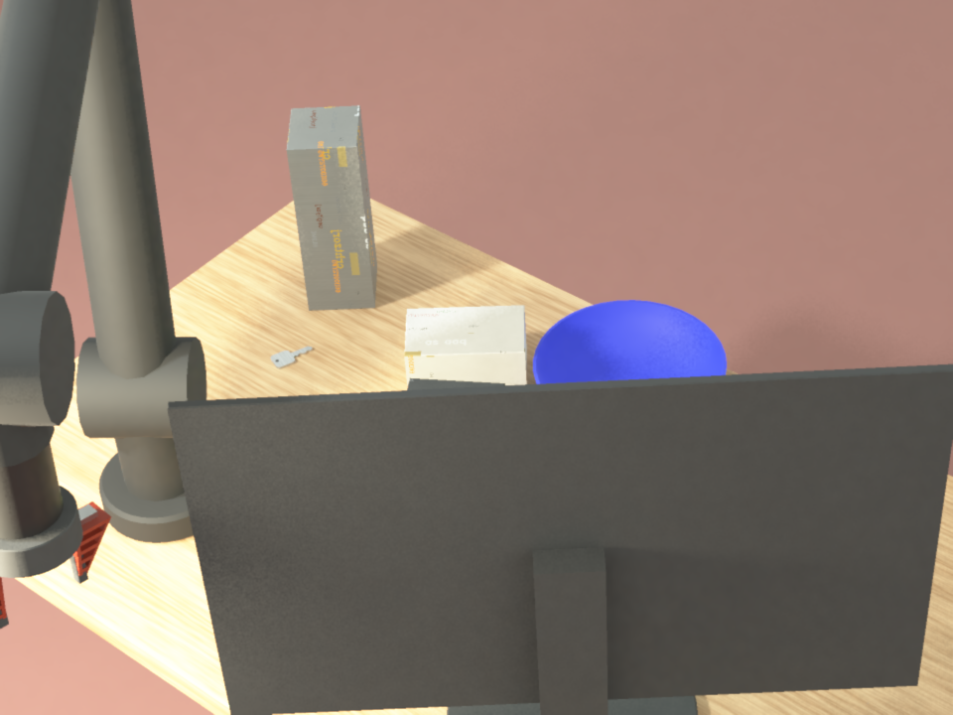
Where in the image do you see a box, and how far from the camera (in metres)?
(467, 344), 2.097 metres

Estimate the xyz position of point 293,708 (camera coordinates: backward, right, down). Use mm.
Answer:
(-1716, -152, 292)

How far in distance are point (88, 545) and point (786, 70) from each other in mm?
2333

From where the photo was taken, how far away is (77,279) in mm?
3331

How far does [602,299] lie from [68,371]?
5.944 feet

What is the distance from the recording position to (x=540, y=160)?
350.6 cm

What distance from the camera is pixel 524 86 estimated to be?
3.672 meters

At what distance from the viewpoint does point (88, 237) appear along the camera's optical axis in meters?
1.835

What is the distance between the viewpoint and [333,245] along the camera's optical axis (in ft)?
7.185

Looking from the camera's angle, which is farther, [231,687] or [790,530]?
[231,687]

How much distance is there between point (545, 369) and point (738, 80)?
1664 mm

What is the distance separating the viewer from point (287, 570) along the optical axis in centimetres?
160.3

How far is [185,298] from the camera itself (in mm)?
2278

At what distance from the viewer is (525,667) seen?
5.530ft

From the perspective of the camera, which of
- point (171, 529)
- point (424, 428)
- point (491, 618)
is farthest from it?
point (171, 529)

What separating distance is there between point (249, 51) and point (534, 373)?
6.170ft

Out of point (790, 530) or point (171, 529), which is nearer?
point (790, 530)

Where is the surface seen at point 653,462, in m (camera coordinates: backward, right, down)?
(-1.531, 0.131, 0.078)
